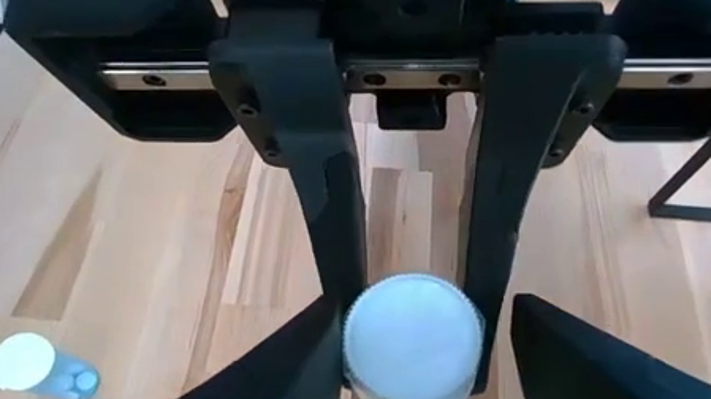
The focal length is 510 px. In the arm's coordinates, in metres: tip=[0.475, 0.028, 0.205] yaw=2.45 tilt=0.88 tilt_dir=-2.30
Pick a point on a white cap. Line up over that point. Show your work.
White cap: pixel (22, 358)
Going straight down, the gripper lands at: (436, 314)
Offset right in the picture ≈ -0.179 m
Offset up in the picture ≈ 0.027 m (measured parallel to the ground, though from here the point appears below the landing spot)
Picture right, in the arm's axes = (cos(yaw), sin(yaw)) = (cos(2.45), sin(2.45)) = (-0.770, 0.638)
Picture up, in the arm's axes = (-sin(yaw), cos(yaw)) = (-0.638, -0.770)
Move = offset right × picture right + offset up × picture up = -0.179 × (-0.770, 0.638) + 0.027 × (-0.638, -0.770) = (0.121, -0.135) m
New position = tip + move = (0.475, 0.028) + (0.121, -0.135) = (0.596, -0.107) m
Length of the move = √(0.121² + (-0.135)²) = 0.181 m
Lined up before moving (within 0.02 m)? 0.181 ≥ 0.02, so no
